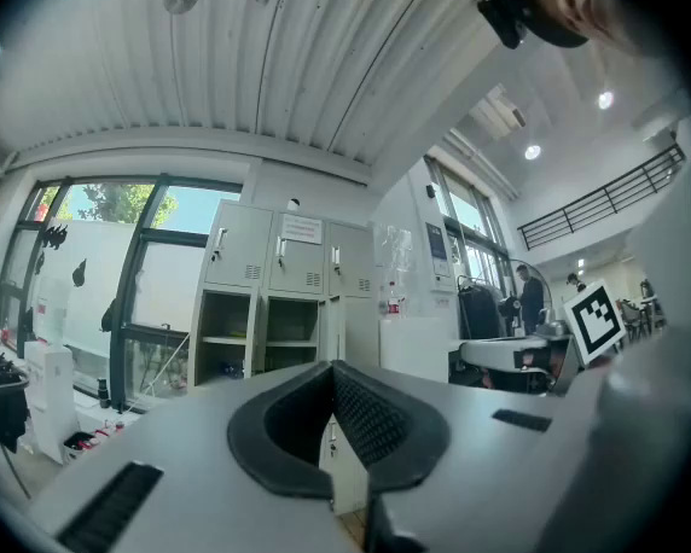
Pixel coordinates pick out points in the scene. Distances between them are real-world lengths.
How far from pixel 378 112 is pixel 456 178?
12.986 feet

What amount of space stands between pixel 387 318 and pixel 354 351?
294mm

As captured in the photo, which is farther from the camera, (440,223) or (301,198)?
(440,223)

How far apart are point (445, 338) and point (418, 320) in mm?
283

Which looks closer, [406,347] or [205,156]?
[406,347]

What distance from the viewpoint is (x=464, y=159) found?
3.747 m

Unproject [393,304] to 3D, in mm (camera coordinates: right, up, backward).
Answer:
(286, -170, -1074)

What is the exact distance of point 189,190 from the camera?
1.360 m

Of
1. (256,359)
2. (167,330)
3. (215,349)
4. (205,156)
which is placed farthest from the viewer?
(205,156)

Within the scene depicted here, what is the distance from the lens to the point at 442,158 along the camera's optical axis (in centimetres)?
364.1

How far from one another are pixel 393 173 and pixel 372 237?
978 millimetres

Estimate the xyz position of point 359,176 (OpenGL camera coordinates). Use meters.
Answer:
(0.156, 1.043, -1.774)

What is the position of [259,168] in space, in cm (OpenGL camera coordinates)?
(-75.7, 97.3, -138.3)

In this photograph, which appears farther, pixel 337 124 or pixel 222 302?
pixel 337 124

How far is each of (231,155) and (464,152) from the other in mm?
4982

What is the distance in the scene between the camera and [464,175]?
4.050 meters

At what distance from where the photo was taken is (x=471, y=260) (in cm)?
319.5

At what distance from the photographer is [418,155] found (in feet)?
4.632

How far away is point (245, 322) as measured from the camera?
1002mm

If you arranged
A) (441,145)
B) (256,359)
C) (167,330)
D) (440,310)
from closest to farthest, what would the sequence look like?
(256,359) < (167,330) < (440,310) < (441,145)

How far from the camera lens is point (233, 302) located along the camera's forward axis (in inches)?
39.25

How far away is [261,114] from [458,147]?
175.79 inches

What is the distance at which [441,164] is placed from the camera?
3.826 meters
